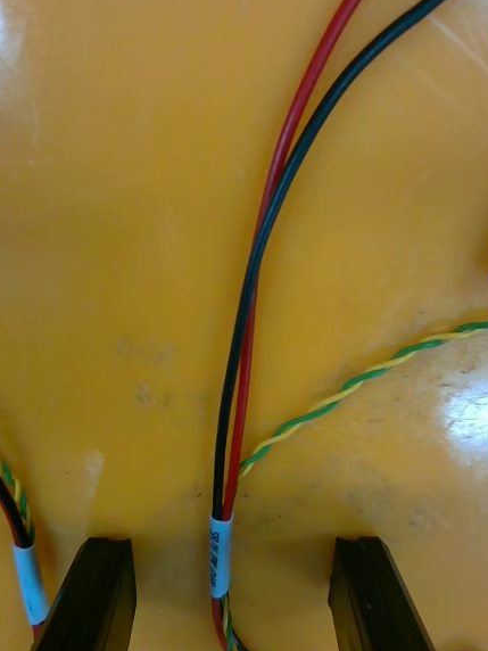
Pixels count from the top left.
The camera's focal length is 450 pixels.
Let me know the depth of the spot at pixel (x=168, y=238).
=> 7.1 centimetres
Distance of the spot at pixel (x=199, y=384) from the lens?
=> 8.1 centimetres
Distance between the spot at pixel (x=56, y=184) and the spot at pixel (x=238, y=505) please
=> 7.0 centimetres
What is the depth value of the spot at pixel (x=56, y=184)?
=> 6.7 centimetres
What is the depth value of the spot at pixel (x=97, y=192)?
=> 6.7 centimetres
